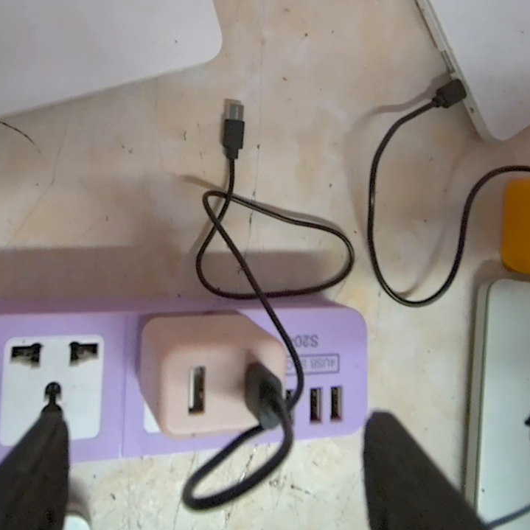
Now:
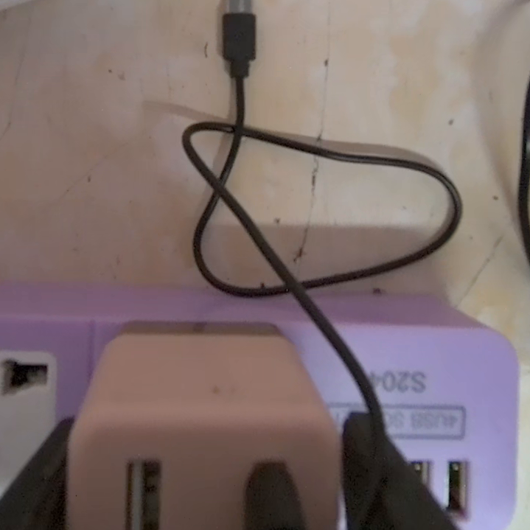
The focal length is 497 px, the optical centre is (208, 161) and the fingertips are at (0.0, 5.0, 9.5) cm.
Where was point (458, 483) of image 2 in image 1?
[336, 401]
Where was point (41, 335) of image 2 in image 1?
[94, 324]
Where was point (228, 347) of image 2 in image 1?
[222, 319]
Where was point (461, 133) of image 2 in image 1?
[336, 192]
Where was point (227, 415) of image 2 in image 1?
[234, 344]
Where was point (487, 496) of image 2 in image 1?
[351, 408]
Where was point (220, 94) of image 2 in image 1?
[194, 164]
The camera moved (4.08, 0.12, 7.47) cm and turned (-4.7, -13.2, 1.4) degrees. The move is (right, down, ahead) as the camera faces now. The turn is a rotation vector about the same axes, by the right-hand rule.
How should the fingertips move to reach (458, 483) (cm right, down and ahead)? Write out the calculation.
Same point in image 1: (336, 401)
Lens distortion: small
Without the rotation = (336, 401) rotated by (4.7, 13.2, -1.4) degrees = (467, 367)
Shift in y = 367 - 483 = -116 px
Pixels from centre = 367 - 161 = 206 px
Depth = (focal length · move down - pixels from centre · move ahead) / shift = (497 · 0.12 - 206 · 7.47) / (-116) = (59.64 - 1538.82) / (-116) = -1479.18 / (-116) = 12.8 cm
Right of the camera ≈ 6.5 cm
Down from the camera ≈ 7.8 cm
From the fingertips = (right, down, depth) - fingertips = (6.5, 7.8, 12.8) - (0.0, 5.0, 9.5) = (6.5, 2.8, 3.3) cm
Is that point where the fingertips would close? no
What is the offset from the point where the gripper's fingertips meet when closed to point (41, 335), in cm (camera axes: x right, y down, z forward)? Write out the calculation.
Same point in image 1: (94, 324)
Lens distortion: small
Without the rotation = (94, 324) rotated by (4.7, 13.2, -1.4) degrees = (215, 278)
Shift in x = 215 - 41 = 174 px
Pixels from centre = 215 - 208 = 7 px
Depth = (focal length · move right - pixels from centre · move ahead) / shift = (497 · 4.08 - 7 · 7.47) / 174 = (2027.76 - 52.29) / 174 = 1975.47 / 174 = 11.4 cm
Right of the camera ≈ -3.8 cm
Down from the camera ≈ 3.7 cm
From the fingertips = (right, down, depth) - fingertips = (-3.8, 3.7, 11.4) - (0.0, 5.0, 9.5) = (-3.8, -1.3, 1.9) cm
Is that point where the fingertips would close? no
